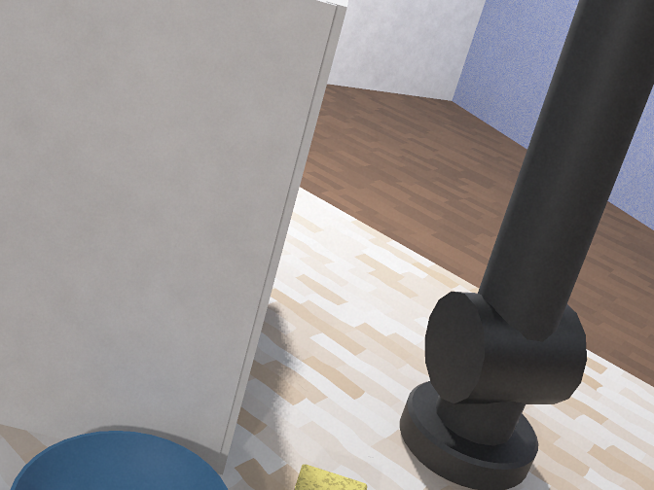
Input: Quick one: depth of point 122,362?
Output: 26.1 in
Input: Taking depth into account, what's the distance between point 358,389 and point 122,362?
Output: 12.0 in
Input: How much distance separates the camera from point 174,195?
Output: 23.6 in
